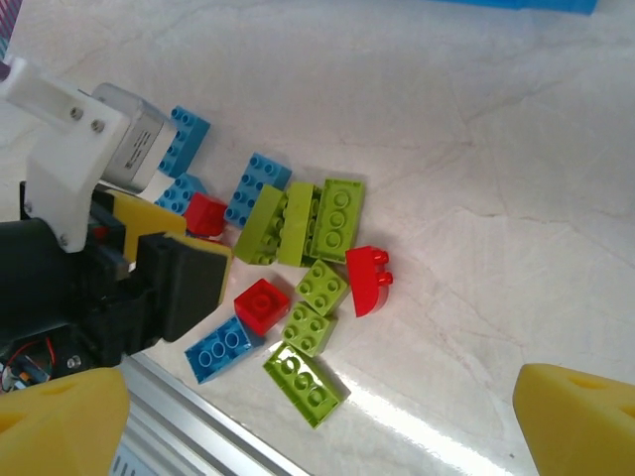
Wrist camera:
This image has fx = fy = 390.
<question>Scanning the camera image from right to left, does the light blue brick @ (263, 173) show up later than the gripper?</question>
<answer>Yes</answer>
<question>Viewed upside down, would the light blue brick @ (263, 173) look higher in the photo than the lime green brick @ (308, 386)?</question>
<answer>No</answer>
